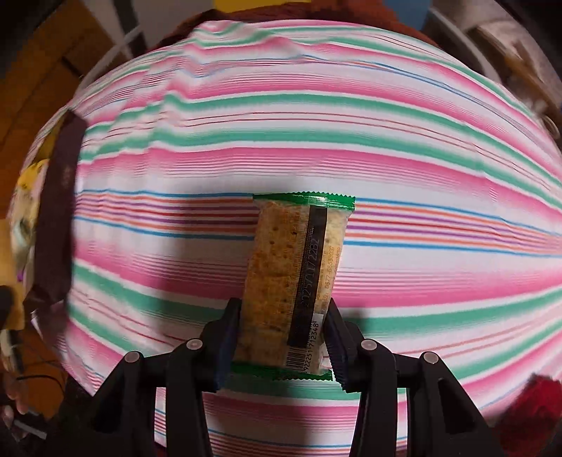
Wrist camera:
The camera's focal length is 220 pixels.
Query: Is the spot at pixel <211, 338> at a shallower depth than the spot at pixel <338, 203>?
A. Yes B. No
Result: A
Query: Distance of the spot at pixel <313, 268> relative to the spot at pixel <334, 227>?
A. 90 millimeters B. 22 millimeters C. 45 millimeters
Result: B
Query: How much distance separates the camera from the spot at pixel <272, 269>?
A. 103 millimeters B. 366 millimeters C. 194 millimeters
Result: A
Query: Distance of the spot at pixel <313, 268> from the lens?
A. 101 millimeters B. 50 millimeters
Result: A
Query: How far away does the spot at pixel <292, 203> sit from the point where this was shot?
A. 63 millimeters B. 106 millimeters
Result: B
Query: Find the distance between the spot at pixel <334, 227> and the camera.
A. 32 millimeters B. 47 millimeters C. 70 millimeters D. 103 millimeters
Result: D
